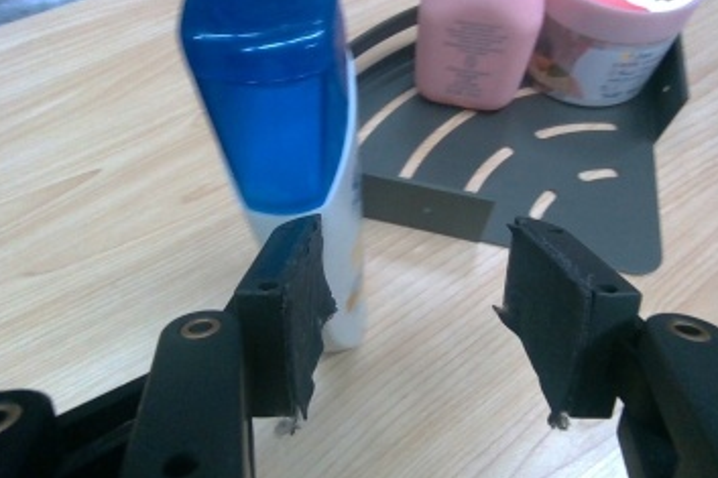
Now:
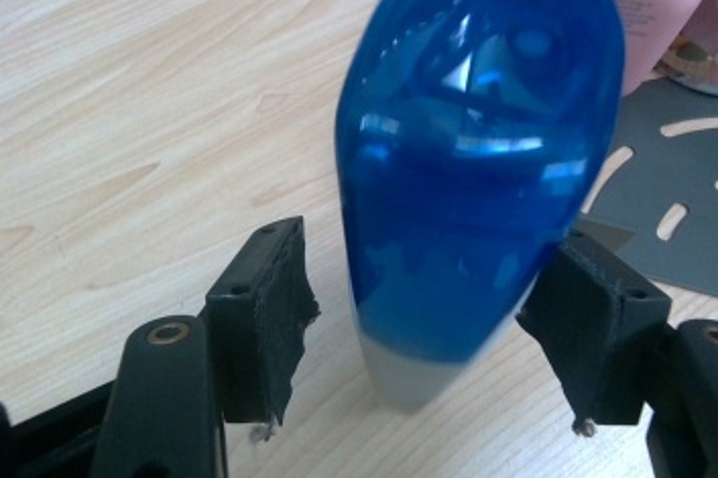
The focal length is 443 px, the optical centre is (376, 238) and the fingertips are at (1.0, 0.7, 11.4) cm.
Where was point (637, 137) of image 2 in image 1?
[516, 139]
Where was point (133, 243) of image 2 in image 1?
[72, 235]
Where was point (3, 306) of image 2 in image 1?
out of view
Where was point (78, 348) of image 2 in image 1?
[11, 327]
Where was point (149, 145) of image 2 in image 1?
[93, 155]
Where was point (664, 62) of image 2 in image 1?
[536, 80]
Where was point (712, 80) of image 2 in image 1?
[574, 93]
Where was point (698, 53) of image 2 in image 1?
[561, 72]
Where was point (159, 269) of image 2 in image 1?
[94, 257]
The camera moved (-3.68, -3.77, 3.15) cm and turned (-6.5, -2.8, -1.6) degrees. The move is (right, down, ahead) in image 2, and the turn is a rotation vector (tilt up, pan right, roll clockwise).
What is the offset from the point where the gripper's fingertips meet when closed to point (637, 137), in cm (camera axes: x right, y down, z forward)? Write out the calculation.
Same point in image 1: (516, 139)
Lens distortion: small
Without the rotation = (516, 139) rotated by (6.5, 2.8, 1.6) degrees = (549, 87)
Shift in x = 549 - 637 = -88 px
Pixels from centre = 549 - 376 = 173 px
Depth = (focal length · move right - pixels from centre · move ahead) / shift = (443 · (-3.68) - 173 · 3.15) / (-88) = (-1630.24 - 544.95) / (-88) = -2175.19 / (-88) = 24.7 cm
Right of the camera = (x - centre x) · depth / focal length = (637 - 376) · 24.7 / 443 = 14.6 cm
Down from the camera = (y - centre y) · depth / focal length = (137 - 238) · 24.7 / 443 = -5.6 cm
Offset = (right, down, depth) - fingertips = (14.6, -5.6, 24.7) - (1.0, 0.7, 11.4) = (13.6, -6.3, 13.3) cm
Between the fingers? no
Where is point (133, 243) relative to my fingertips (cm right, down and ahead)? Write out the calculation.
Same point in image 1: (72, 235)
Lens distortion: small
Without the rotation = (72, 235) rotated by (6.5, 2.8, 1.6) degrees = (101, 177)
Shift in y = 177 - 243 = -66 px
Pixels from centre = 177 - 238 = -61 px
Depth = (focal length · move down - pixels from centre · move ahead) / shift = (443 · (-3.77) - (-61) · 3.15) / (-66) = (-1670.11 - (-192.15)) / (-66) = -1477.96 / (-66) = 22.4 cm
Right of the camera = (x - centre x) · depth / focal length = (133 - 376) · 22.4 / 443 = -12.3 cm
Down from the camera = (y - centre y) · depth / focal length = (243 - 238) · 22.4 / 443 = 0.3 cm
Offset = (right, down, depth) - fingertips = (-12.3, 0.3, 22.4) - (1.0, 0.7, 11.4) = (-13.3, -0.4, 11.0) cm
Between the fingers? no
